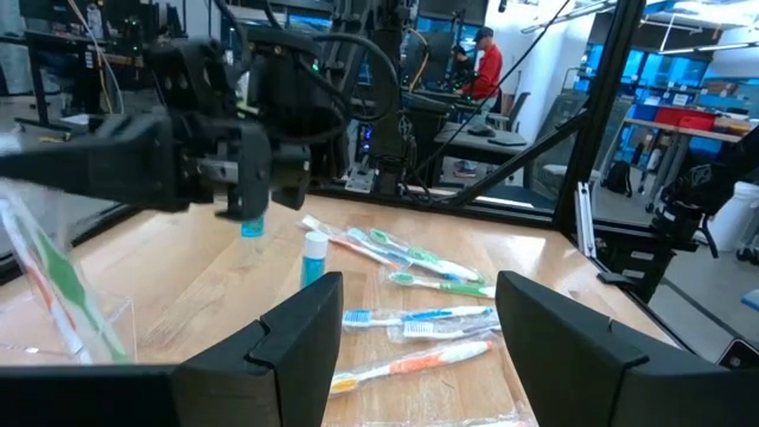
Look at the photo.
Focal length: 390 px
On which side of the toothbrush at 452,355, left or right as the camera sees it, should a brace go so it doesn't tip when the gripper pulls it sideways?
=> left
Would shifting the small bottle at 317,241 a little to the left in the picture bring it closer to the toothbrush at 452,355 there?
=> no
